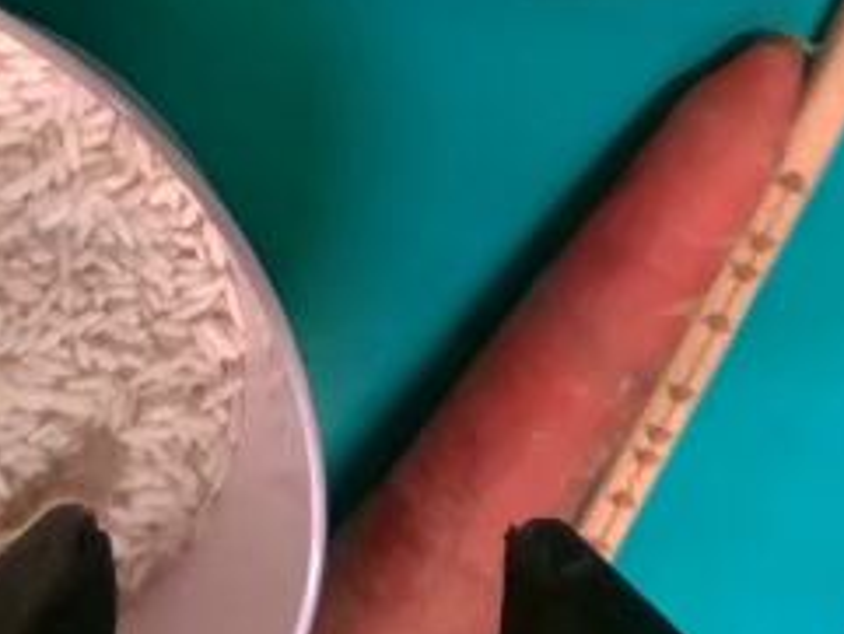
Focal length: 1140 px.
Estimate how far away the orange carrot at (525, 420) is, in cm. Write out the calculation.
Real span ≈ 2.1 cm
Endpoints: (458, 381), (600, 465)
Apparent span = √((600 − 458)² + (465 − 381)²) = 165 px
Distance from the camera = focal length × real span / apparent span = 1140 × 2.1 / 165 = 14.5 cm
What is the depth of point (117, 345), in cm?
15.0
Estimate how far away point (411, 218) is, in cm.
15.9
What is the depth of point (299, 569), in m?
0.122
